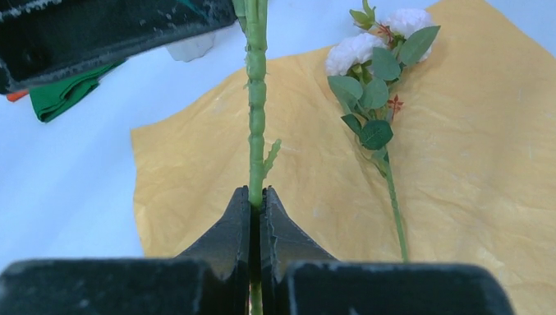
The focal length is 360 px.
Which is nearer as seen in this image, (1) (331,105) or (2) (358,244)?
(2) (358,244)

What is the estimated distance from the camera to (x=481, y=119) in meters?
0.394

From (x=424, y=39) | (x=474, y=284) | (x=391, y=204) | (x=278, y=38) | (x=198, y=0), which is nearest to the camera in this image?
(x=474, y=284)

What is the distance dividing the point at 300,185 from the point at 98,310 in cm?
36.9

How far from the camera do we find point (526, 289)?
29.6 centimetres

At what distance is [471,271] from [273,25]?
563 millimetres

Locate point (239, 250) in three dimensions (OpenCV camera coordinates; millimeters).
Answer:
(-9, 21, 82)

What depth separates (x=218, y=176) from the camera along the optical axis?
419 mm

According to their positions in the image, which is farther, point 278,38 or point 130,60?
point 130,60

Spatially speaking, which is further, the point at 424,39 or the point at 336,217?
the point at 424,39

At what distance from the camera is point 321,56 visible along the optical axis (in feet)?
1.606

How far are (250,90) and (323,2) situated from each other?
1.615ft

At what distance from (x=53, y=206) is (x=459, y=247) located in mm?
488

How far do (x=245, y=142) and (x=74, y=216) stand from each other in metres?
0.246

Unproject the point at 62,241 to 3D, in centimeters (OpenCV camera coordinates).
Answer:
(-27.3, 10.6, 43.3)

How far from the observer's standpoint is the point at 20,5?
117 millimetres

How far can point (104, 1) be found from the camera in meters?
0.118

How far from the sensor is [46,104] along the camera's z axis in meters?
0.552

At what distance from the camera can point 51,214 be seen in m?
0.460

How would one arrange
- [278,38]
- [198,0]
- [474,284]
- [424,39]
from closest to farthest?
[474,284]
[198,0]
[424,39]
[278,38]

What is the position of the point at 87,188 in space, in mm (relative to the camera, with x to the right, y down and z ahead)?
(-258, 42, 467)

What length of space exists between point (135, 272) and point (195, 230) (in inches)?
14.55

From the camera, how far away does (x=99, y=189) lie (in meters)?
0.461
